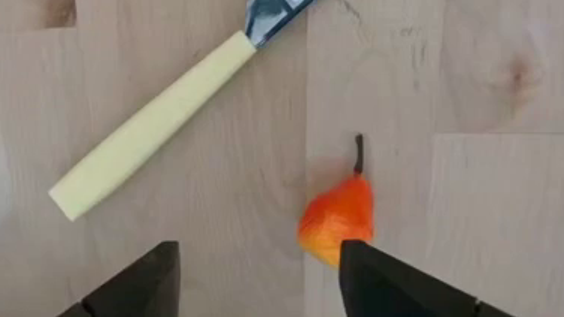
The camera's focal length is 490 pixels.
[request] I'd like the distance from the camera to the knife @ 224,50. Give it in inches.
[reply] 7 inches.
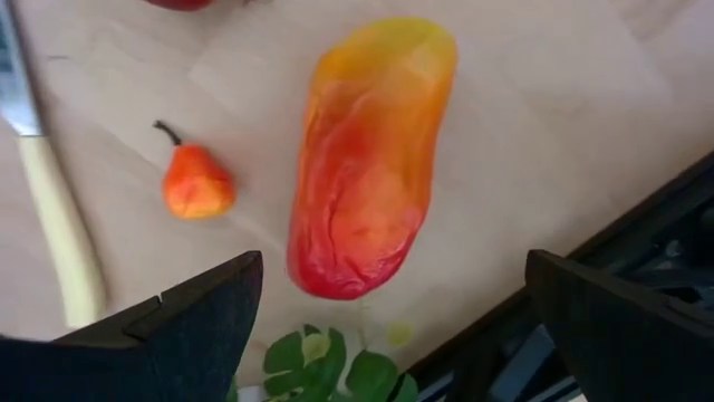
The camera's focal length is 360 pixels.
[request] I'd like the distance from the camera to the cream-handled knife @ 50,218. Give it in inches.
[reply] 7 inches.
